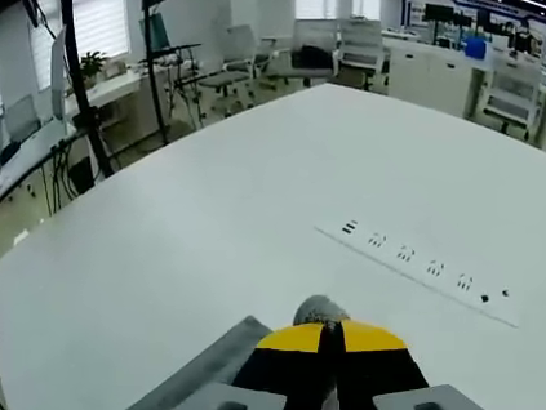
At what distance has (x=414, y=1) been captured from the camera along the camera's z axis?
4675mm

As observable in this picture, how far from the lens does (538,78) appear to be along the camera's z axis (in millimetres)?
1215

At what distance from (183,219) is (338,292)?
0.256 meters

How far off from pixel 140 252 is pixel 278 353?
34.5 cm

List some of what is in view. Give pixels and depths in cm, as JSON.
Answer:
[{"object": "table", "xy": [284, 196], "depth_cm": 42.7}, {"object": "white power strip", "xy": [426, 276], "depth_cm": 27.7}, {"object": "towel", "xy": [316, 311], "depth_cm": 12.1}]

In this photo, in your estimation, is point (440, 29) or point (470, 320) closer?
point (470, 320)

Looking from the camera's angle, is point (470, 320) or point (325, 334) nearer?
point (325, 334)

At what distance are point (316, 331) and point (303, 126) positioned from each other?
0.585 m

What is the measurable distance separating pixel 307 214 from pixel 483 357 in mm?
296

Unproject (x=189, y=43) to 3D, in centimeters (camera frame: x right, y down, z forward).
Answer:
(-152.9, -266.3, 388.1)

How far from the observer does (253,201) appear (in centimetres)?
42.6

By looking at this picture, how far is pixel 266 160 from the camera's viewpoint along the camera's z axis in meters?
0.521

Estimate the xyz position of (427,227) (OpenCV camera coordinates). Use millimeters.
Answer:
(215, 33, 338)

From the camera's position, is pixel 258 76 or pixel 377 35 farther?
pixel 258 76

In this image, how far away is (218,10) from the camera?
3847 millimetres

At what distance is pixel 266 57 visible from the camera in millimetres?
3133

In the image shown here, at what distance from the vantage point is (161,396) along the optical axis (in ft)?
0.678

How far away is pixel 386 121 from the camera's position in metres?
0.628
